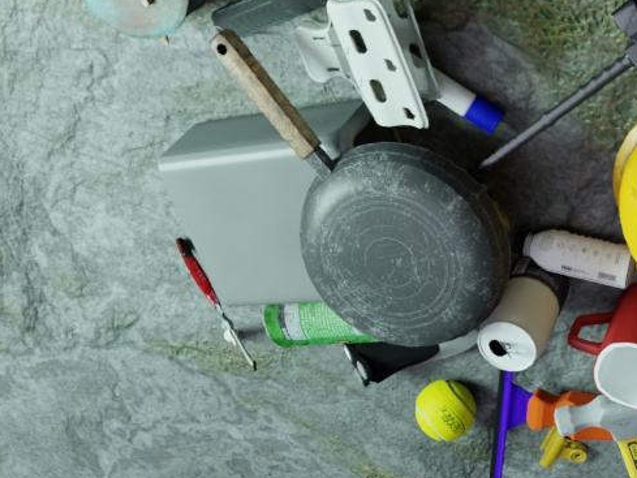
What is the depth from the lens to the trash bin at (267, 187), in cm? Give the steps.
Edges: (160, 156), (346, 154)
Physical size across the line of sight ~ 18.4 cm
Size in pixels = sqrt((346 - 160)**2 + (156 - 154)**2) = 186 px
Focal length ~ 1200 px
Distance = focal length * physical size / size in pixels = 1200 * 18.4 / 186 = 118.7 cm
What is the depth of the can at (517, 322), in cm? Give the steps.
Edges: (552, 273), (496, 368)
Physical size across the line of sight ~ 10.6 cm
Size in pixels = sqrt((552 - 496)**2 + (368 - 273)**2) = 110 px
Distance = focal length * physical size / size in pixels = 1200 * 10.6 / 110 = 115.6 cm
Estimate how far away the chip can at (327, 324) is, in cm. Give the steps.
Edges: (274, 343), (376, 339)
Physical size across the line of sight ~ 10.6 cm
Size in pixels = sqrt((376 - 274)**2 + (343 - 339)**2) = 102 px
Distance = focal length * physical size / size in pixels = 1200 * 10.6 / 102 = 124.7 cm
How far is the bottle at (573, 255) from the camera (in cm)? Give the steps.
Edges: (523, 244), (636, 272)
Physical size across the line of sight ~ 11.2 cm
Size in pixels = sqrt((636 - 523)**2 + (272 - 244)**2) = 116 px
Distance = focal length * physical size / size in pixels = 1200 * 11.2 / 116 = 115.9 cm
